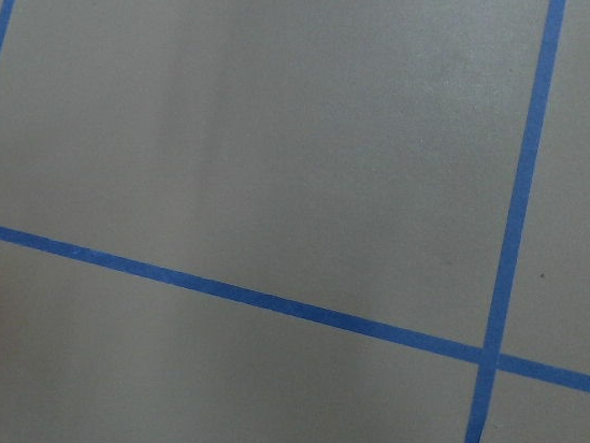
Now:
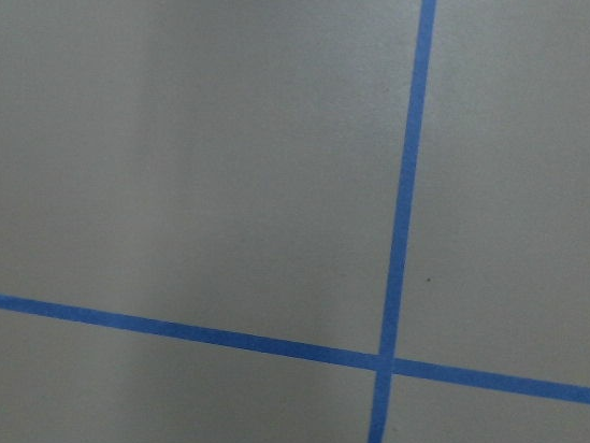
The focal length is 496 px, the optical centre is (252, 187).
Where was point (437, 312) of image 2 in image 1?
[550, 310]
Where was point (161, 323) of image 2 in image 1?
[254, 296]
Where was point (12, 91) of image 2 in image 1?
[112, 51]
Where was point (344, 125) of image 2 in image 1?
[460, 105]
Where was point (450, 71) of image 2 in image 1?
[582, 54]
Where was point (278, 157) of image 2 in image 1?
[387, 135]
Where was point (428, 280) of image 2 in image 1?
[542, 275]
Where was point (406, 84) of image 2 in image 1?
[532, 66]
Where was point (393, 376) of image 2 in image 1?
[497, 372]
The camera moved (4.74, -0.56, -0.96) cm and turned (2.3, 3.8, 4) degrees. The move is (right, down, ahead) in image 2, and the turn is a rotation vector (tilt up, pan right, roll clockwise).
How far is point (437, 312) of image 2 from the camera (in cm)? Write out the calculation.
Match in image 1: (550, 310)
Lens distortion: small
With the camera's turn undone = (550, 310) rotated by (-2.3, -3.8, -4) degrees = (518, 307)
Parallax in x = 518 − 437 = 81 px
Pixels from centre = 518 − 252 = 266 px
Depth = (focal length × move right − pixels from centre × move ahead) / parallax = (496 × 4.74 − 266 × (-0.96)) / 81 = (2351.04 − (-255.36)) / 81 = 2606.4 / 81 = 32.2 cm
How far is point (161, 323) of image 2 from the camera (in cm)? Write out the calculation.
Match in image 1: (254, 296)
Lens distortion: small
With the camera's turn undone = (254, 296) rotated by (-2.3, -3.8, -4) degrees = (229, 318)
Parallax in x = 229 − 161 = 68 px
Pixels from centre = 229 − 252 = -23 px
Depth = (focal length × move right − pixels from centre × move ahead) / parallax = (496 × 4.74 − (-23) × (-0.96)) / 68 = (2351.04 − 22.08) / 68 = 2328.96 / 68 = 34.2 cm
